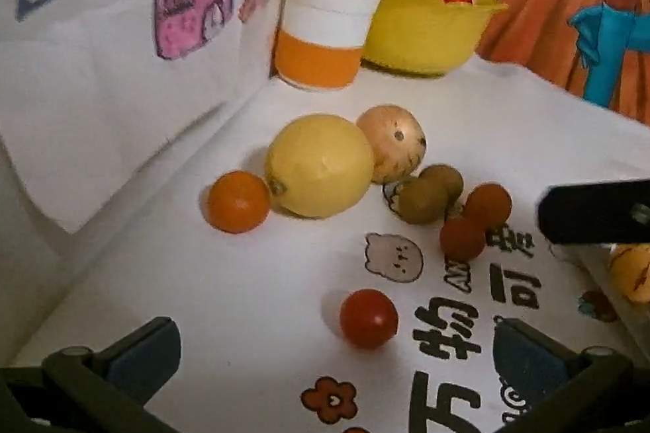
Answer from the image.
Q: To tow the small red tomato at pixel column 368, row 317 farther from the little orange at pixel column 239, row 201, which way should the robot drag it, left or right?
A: Right
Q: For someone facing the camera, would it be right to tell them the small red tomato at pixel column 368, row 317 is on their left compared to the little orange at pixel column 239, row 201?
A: Yes
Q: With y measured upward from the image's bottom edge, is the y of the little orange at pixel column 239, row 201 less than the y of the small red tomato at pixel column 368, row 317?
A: No
